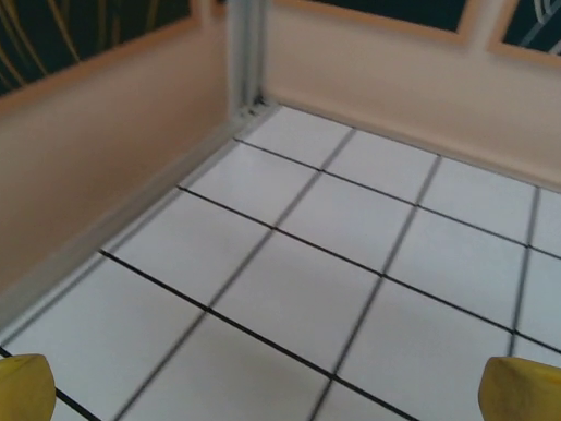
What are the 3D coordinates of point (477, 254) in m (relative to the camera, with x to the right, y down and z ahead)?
(0.167, 0.038, 0.372)

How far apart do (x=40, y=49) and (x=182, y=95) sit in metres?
0.179

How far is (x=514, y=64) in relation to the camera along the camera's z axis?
0.441 meters

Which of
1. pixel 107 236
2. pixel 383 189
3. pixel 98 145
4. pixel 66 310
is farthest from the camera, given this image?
pixel 383 189

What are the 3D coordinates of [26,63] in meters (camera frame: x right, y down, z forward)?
(-0.189, -0.109, 0.312)

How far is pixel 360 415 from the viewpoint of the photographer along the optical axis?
26.2cm

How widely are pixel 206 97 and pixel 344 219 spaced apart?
0.247m

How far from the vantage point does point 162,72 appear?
44.4 cm

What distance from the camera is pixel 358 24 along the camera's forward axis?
0.493 m

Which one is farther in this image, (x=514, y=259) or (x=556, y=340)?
(x=514, y=259)

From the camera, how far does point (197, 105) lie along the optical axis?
0.513 meters

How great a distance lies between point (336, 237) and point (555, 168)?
27.5 centimetres

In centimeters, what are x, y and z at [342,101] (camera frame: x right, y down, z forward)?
(7.8, -13.7, 55.4)

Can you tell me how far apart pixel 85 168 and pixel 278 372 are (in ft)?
0.827

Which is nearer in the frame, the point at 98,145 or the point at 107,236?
the point at 107,236

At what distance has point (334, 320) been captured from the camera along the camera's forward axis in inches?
12.31

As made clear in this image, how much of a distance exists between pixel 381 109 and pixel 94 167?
1.112 ft

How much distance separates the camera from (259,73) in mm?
580

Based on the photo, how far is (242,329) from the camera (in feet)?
0.988

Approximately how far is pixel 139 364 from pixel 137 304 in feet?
0.160

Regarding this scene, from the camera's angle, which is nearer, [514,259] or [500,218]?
[514,259]

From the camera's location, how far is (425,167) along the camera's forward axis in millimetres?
465

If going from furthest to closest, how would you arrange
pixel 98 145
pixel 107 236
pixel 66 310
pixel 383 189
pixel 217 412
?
pixel 383 189, pixel 98 145, pixel 107 236, pixel 66 310, pixel 217 412
